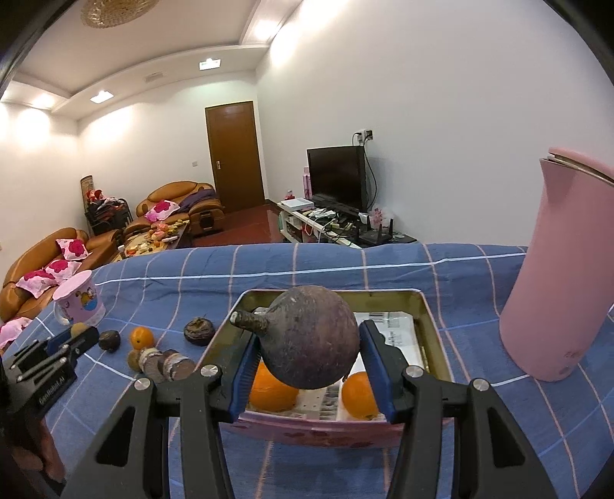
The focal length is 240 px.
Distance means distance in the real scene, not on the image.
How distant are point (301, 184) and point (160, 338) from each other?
2.719 m

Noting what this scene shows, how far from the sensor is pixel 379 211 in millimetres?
1452

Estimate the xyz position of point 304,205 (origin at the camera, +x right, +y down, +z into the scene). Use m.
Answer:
(-0.044, -0.535, 2.106)

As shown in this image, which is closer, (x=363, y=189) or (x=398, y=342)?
(x=398, y=342)

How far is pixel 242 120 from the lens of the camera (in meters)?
3.653

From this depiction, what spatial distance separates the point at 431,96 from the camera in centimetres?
87.0

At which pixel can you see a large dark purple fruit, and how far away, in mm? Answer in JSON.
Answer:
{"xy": [311, 342], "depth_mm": 85}

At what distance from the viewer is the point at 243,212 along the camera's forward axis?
421.8cm

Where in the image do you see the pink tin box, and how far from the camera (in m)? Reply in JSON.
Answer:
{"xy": [434, 338], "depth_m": 0.182}

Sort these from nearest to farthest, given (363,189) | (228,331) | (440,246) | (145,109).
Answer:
(228,331) < (440,246) < (363,189) < (145,109)

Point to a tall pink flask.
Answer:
(560, 276)

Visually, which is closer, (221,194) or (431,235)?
(431,235)

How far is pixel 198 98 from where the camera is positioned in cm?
314.9

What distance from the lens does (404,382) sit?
2.70 inches

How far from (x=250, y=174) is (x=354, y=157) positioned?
3190 millimetres

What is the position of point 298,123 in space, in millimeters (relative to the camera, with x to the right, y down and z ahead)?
(-123, -1630, 2392)

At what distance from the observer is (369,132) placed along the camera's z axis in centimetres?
141.2

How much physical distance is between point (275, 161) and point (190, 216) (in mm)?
1592

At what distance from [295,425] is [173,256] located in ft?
1.125

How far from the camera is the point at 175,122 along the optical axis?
3.145 meters
